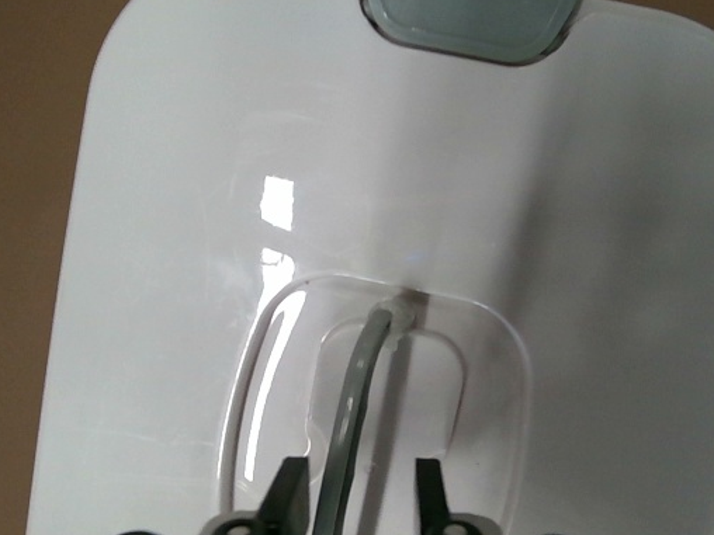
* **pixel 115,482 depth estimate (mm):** 196
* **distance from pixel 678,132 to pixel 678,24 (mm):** 32
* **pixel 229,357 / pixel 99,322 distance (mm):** 46
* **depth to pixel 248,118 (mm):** 184
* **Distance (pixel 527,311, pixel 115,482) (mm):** 156
